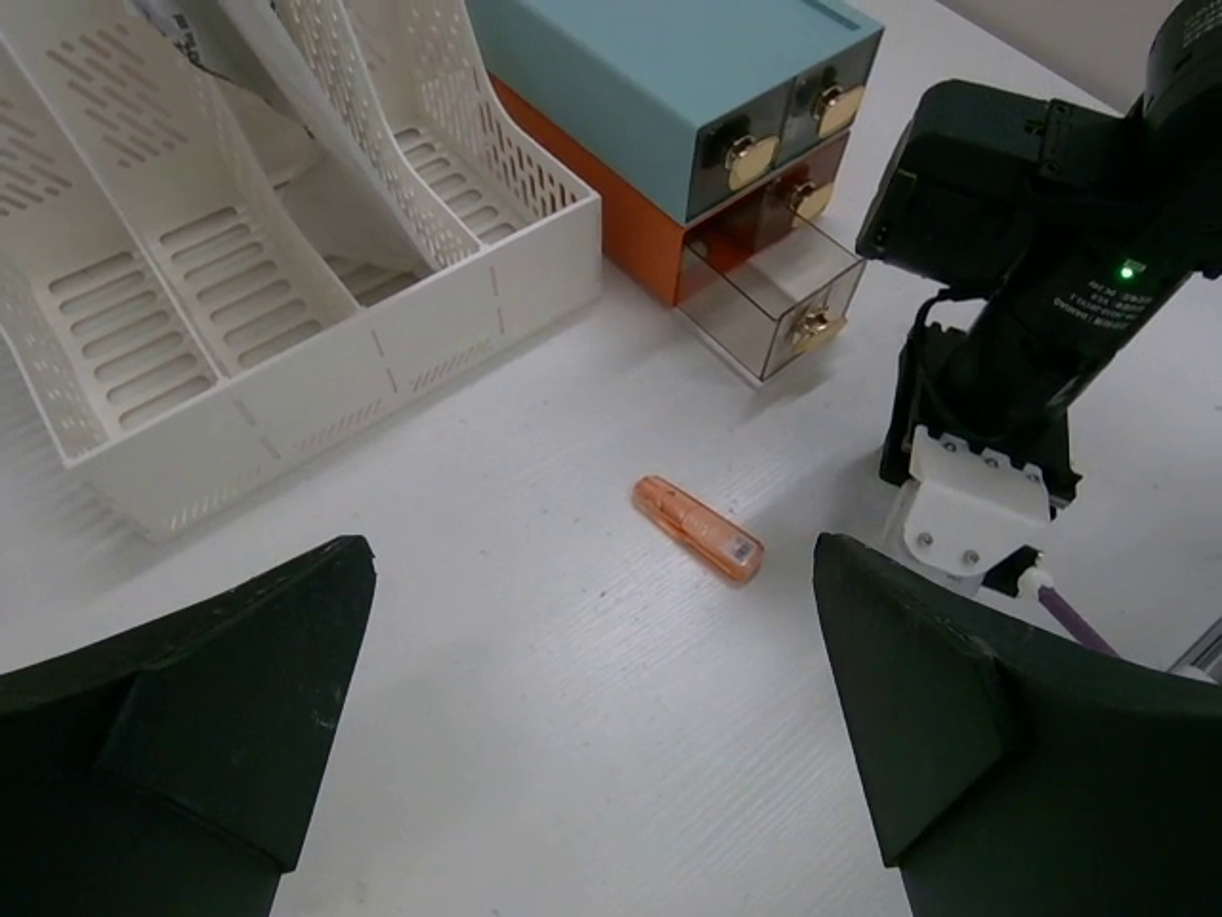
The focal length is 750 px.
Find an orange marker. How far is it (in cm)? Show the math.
Location: (676, 511)
Edges: (636, 487), (757, 568)
Apparent size = √((757 − 636)² + (568 − 487)²) = 146 px
True size ≈ 8.5 cm
Depth = focal length × true size ÷ apparent size = 750 × 8.5 ÷ 146 = 43.7 cm
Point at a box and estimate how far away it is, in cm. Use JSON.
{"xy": [684, 94], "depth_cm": 41.3}
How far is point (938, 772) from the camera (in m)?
0.09
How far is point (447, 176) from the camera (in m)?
0.59
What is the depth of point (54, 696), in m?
0.07
